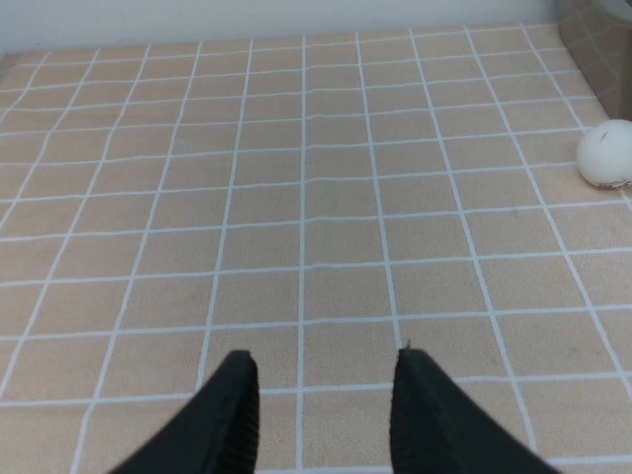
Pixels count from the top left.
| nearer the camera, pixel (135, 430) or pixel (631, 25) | pixel (135, 430) |
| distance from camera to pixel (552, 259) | 321 mm |
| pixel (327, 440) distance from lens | 252 mm |
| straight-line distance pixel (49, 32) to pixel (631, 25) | 488 mm |
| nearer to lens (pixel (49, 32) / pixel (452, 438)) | pixel (452, 438) |
